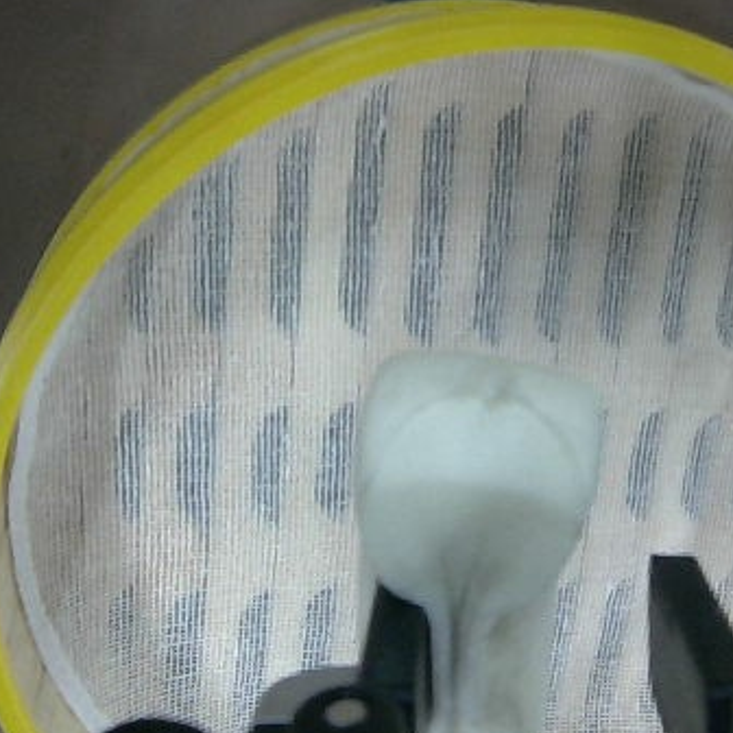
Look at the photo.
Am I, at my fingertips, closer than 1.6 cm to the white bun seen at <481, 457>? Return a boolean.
False
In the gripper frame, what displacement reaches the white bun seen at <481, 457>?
Left 0.9 cm, then up 2.3 cm, then forward 1.6 cm
